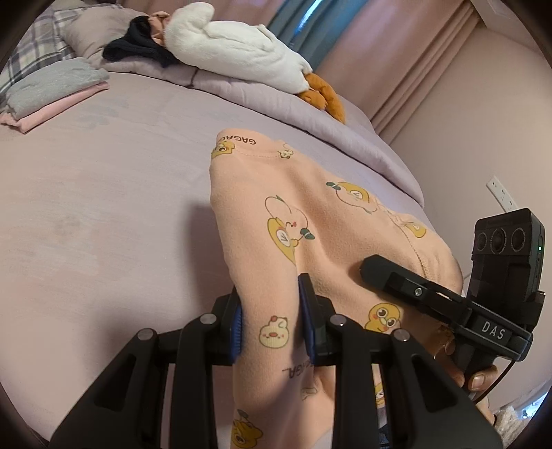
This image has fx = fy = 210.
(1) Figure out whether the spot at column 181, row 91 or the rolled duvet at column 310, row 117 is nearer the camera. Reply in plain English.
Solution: Pretty sure it's the spot at column 181, row 91.
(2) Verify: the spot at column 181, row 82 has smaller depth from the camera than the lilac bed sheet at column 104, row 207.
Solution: no
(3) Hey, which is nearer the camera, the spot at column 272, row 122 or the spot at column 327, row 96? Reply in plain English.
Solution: The nearer one is the spot at column 272, row 122.
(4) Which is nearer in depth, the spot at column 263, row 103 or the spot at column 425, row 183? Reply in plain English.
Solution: Looks like the spot at column 263, row 103.
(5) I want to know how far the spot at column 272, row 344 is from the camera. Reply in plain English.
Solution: Around 7.7 centimeters.
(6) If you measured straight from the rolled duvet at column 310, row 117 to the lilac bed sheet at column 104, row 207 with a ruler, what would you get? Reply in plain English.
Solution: Just about 53.8 centimeters.
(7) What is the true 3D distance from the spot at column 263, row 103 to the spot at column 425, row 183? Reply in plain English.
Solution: Roughly 119.0 centimeters.
